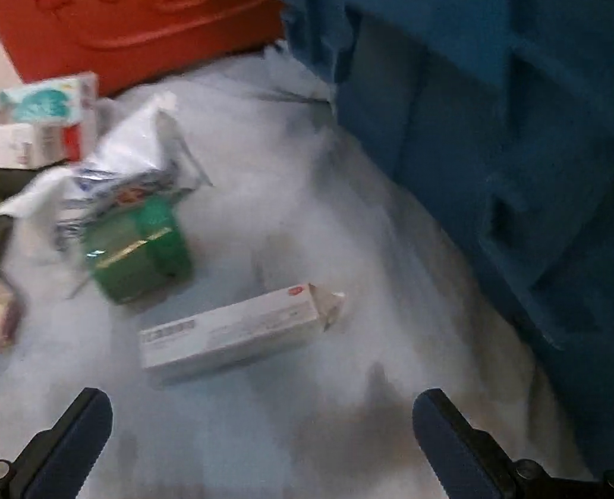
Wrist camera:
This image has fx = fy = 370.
Not the pixel distance, the real one: how far is the point at <256, 114> from the point at <5, 425>? Roughly is fine. Reply in plain English.

roughly 227 mm

Measure the straight-line distance from the green tape roll at <139, 247> to the point at <135, 82>. Roughly is fine. Reply in plain English. Write "skip" for anything that's not in the picture.

Straight line: 184 mm.

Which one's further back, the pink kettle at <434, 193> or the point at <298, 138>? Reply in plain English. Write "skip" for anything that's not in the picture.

skip

Could you tell me how far apart the blue crate at <538, 116> and the point at <423, 122> really are? Roughly is fine. Reply in plain English. Write "skip" for anything that's not in the picture.

That's roughly 84 mm.

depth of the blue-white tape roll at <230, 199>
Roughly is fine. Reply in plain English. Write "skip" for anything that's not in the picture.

skip

